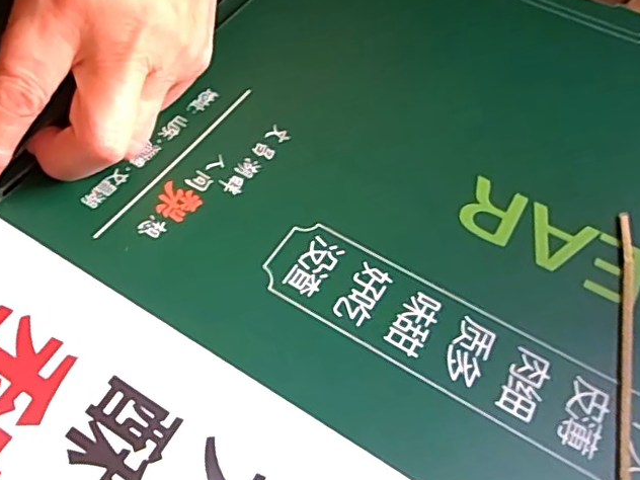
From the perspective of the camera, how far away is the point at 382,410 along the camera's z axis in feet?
0.64

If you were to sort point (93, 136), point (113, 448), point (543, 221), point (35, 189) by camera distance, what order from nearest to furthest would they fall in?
1. point (113, 448)
2. point (93, 136)
3. point (35, 189)
4. point (543, 221)

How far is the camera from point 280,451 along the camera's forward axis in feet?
0.60

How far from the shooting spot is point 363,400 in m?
0.20

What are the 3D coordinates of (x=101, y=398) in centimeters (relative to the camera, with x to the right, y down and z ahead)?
(-7.2, 5.3, 18.7)

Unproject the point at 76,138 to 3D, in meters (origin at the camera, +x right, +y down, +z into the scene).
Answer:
(-0.087, -0.036, 0.204)

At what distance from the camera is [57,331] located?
0.20 meters

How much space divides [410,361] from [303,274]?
51 mm

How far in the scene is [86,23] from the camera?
0.20m

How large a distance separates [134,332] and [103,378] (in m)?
0.02

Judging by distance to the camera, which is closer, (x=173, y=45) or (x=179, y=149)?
(x=173, y=45)

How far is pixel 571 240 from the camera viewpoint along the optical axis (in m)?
0.25

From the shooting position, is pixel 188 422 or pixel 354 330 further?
pixel 354 330

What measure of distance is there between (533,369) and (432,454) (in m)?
0.05

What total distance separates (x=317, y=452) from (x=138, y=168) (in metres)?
0.14

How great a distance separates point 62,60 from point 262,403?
0.452 ft

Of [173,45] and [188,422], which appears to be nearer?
[188,422]

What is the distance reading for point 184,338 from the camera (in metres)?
0.20

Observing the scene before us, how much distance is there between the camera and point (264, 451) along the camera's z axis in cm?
18.3

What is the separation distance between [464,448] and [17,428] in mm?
146

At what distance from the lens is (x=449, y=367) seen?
0.21 metres

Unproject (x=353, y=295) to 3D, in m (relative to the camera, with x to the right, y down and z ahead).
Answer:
(0.013, 0.021, 0.221)

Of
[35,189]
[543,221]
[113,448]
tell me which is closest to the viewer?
[113,448]
